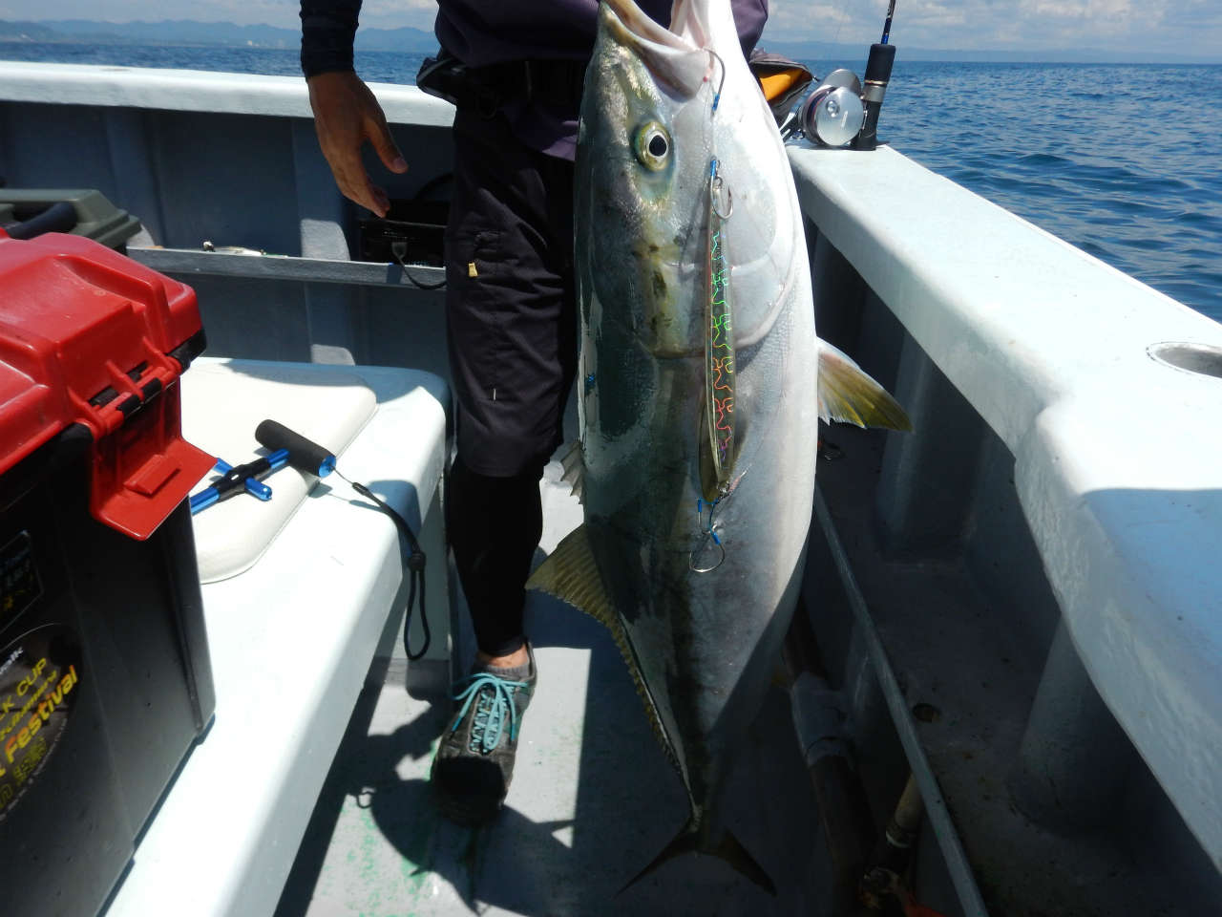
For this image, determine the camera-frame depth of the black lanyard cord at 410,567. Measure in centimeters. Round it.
About 124 centimeters from the camera.
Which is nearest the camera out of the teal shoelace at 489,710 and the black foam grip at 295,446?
The black foam grip is closest.
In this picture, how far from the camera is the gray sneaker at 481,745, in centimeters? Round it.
I'd estimate 141 centimeters.
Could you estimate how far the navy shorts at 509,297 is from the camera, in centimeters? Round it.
It's about 126 centimeters away.
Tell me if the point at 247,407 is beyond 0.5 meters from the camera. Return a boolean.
true
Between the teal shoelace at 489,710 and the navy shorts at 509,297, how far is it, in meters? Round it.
approx 0.53 meters
